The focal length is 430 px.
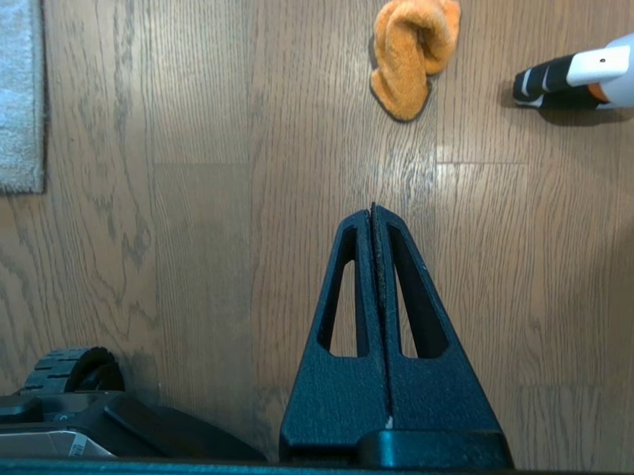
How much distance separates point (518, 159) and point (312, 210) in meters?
0.291

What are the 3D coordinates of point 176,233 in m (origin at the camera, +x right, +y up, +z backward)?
(-0.194, 0.005, -0.588)

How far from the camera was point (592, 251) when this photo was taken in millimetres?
574

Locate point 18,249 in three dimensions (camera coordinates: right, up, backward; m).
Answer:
(-0.413, -0.016, -0.596)

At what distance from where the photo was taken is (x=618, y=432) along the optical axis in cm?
59.6

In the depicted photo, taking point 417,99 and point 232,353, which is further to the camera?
point 232,353

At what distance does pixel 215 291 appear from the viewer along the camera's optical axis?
0.594m

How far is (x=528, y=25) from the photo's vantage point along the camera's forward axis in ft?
1.817

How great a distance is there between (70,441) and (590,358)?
64.0cm

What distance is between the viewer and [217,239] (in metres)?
0.587

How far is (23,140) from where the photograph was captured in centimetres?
56.8

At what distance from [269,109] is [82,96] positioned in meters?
0.250

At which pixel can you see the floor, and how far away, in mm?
(209, 264), 591 mm

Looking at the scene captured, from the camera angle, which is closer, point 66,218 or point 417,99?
point 417,99

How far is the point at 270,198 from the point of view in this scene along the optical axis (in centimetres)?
58.1

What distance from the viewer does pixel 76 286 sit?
599mm

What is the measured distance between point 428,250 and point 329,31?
1.058ft
